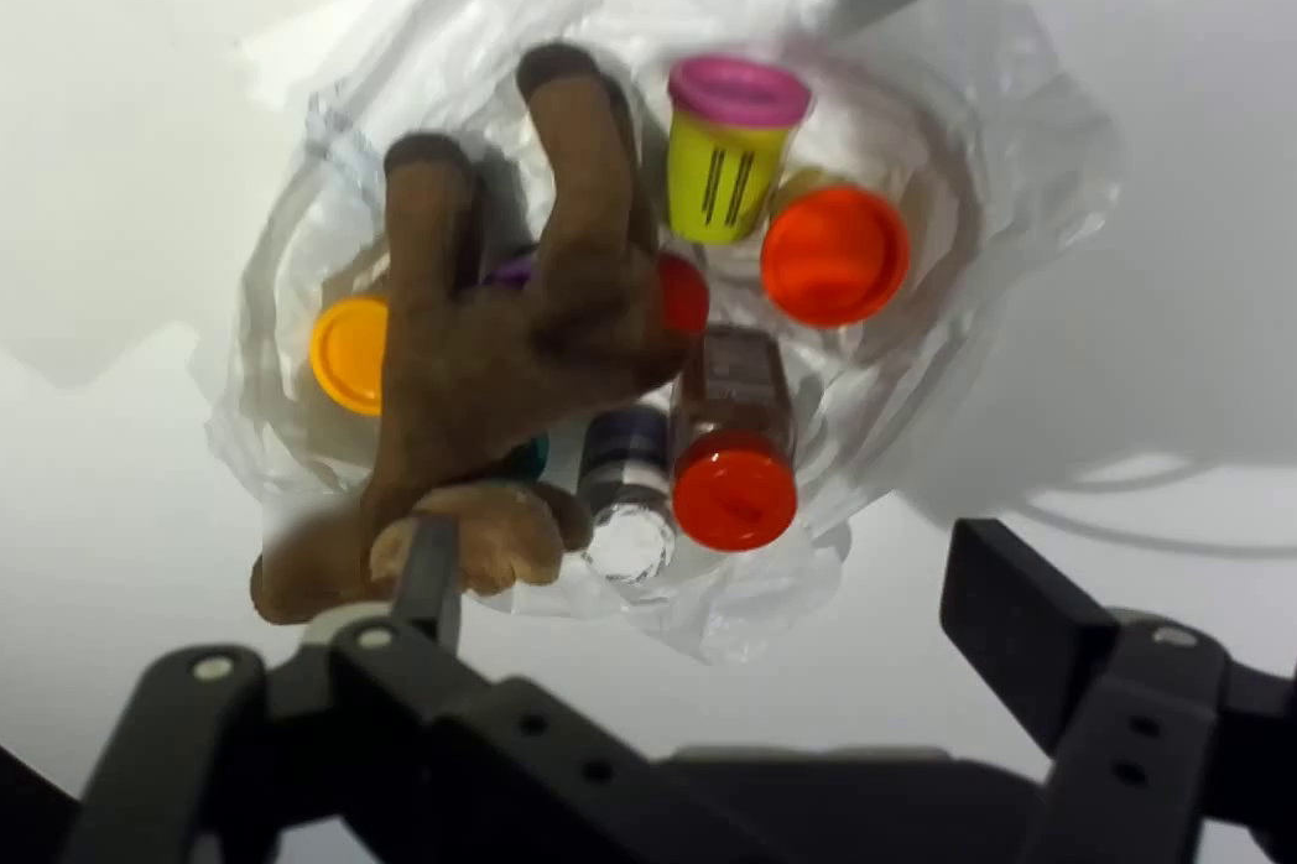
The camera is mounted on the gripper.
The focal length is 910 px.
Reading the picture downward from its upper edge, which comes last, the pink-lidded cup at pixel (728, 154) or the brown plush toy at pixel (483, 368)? The brown plush toy.
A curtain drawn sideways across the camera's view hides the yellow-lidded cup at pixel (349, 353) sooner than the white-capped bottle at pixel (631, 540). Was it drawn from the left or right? Left.
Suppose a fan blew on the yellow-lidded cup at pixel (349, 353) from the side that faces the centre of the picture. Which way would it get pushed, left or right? Left.
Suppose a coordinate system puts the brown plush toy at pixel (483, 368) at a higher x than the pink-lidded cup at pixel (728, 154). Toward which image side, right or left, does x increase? Left.
